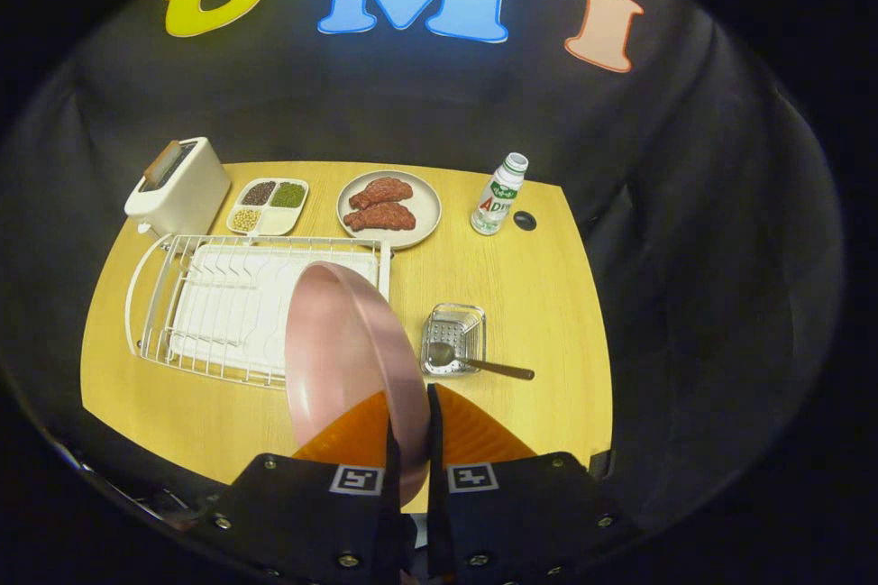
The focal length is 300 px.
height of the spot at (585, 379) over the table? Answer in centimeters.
0.0 cm
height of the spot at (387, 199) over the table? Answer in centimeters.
1.7 cm
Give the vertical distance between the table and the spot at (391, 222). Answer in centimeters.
1.9 cm
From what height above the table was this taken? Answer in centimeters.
44.3 cm
